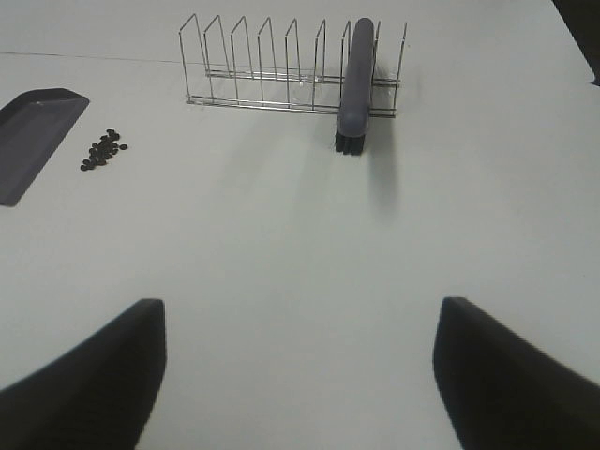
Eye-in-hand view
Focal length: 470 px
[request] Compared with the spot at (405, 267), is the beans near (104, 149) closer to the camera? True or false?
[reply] false
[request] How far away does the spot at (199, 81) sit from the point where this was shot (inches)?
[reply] About 28.2 in.
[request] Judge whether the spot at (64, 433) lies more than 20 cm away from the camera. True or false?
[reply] false
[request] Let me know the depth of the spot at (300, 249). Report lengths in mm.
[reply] It's about 474 mm away.
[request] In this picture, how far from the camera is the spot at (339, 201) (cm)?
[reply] 52.4 cm or so.
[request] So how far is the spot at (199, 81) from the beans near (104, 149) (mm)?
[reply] Around 196 mm, point to point.
